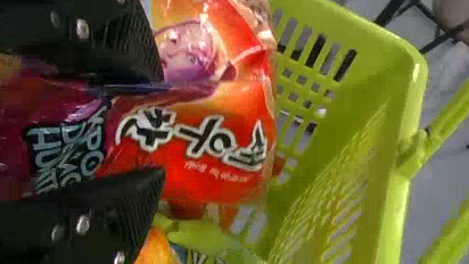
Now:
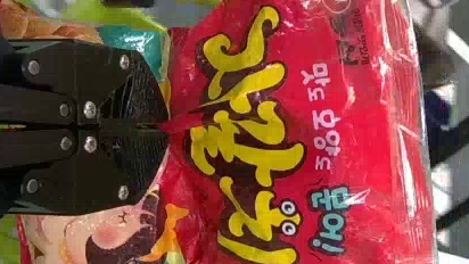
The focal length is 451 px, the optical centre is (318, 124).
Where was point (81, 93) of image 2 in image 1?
on the gripper
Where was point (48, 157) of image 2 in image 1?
on the gripper
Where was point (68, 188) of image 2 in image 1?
on the gripper
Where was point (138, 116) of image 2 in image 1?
on the gripper
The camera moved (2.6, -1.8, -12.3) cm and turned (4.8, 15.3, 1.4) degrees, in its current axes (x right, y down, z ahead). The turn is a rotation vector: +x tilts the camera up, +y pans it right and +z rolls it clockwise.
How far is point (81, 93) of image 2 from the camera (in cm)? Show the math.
Match in image 1: it moves with the camera, so can't triangulate
Depth: about 12.2 cm
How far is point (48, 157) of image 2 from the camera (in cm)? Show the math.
Match in image 1: it moves with the camera, so can't triangulate
Depth: about 11.1 cm
